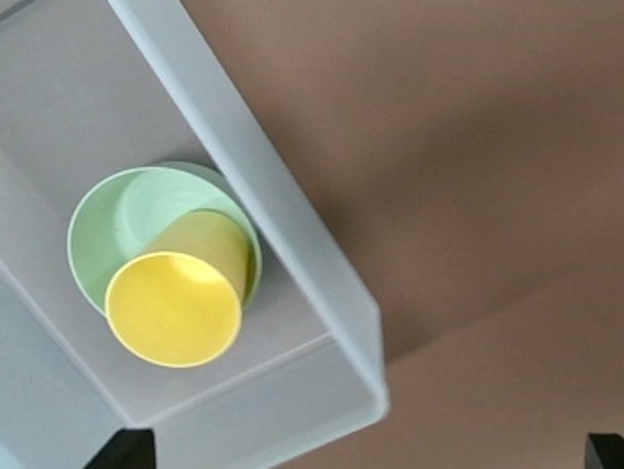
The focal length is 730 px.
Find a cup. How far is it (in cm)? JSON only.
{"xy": [175, 302], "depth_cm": 44.4}
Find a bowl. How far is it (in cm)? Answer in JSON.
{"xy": [124, 222], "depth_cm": 50.2}
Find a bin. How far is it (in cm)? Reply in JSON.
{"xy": [190, 59], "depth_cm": 40.9}
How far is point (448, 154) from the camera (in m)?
0.481
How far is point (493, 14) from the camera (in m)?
0.448
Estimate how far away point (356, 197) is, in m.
0.492
